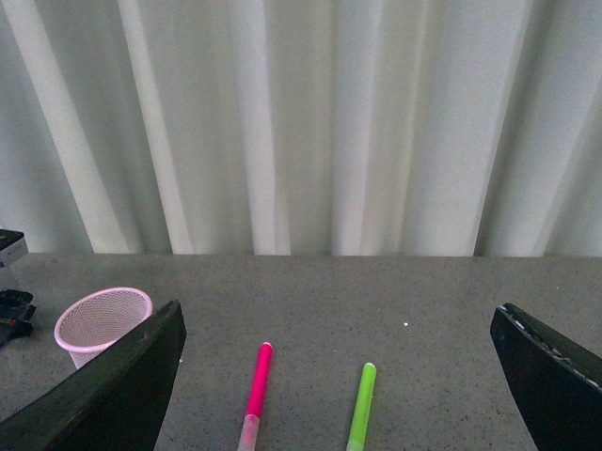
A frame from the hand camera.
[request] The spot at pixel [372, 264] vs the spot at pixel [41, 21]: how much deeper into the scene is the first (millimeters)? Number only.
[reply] 150
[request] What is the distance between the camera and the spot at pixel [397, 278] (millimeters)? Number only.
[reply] 590
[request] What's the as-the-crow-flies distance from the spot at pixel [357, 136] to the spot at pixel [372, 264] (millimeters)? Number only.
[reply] 211
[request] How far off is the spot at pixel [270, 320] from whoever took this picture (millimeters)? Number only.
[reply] 513
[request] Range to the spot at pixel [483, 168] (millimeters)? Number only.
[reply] 557
